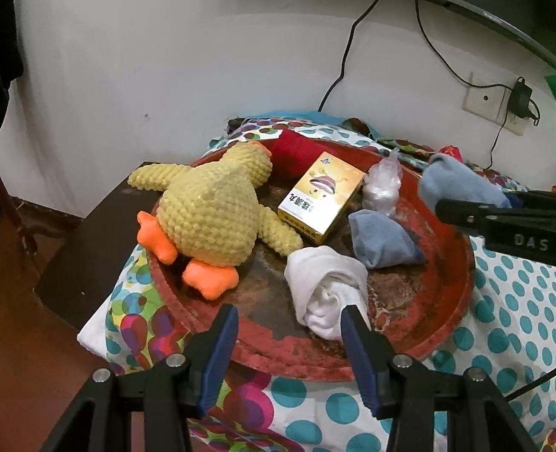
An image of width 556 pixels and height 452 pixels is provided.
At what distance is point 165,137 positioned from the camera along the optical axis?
62.6cm

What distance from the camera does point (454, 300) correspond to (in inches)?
6.94

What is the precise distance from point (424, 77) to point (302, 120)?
258 mm

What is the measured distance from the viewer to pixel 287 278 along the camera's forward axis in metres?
0.202

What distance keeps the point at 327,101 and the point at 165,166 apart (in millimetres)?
359

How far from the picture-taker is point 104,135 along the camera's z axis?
0.667 meters

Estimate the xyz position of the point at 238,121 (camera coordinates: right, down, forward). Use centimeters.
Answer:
(-8.2, -21.8, 51.1)

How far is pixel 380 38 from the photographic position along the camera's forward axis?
0.361m

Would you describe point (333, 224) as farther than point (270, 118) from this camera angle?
No

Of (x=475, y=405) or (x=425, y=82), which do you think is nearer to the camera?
(x=475, y=405)

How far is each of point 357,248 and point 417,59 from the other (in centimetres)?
40.2

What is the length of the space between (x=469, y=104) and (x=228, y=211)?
0.510m

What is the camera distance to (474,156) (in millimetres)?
439

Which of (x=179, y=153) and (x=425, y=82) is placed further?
(x=179, y=153)

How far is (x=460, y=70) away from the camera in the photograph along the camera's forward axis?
34.2cm

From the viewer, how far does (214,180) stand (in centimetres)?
20.3

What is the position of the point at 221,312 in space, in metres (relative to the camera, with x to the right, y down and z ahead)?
(-0.024, 0.037, 0.106)

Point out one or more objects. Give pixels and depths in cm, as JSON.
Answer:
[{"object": "dotted cloth", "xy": [505, 286], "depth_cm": 21.8}, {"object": "yellow duck", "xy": [208, 210], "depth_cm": 18.3}, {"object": "white wall", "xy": [165, 52], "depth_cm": 46.8}, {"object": "yellow box", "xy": [321, 197], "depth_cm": 24.7}, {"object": "red tray", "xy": [442, 320], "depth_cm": 16.4}, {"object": "rolled sock", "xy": [327, 286], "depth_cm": 17.0}]
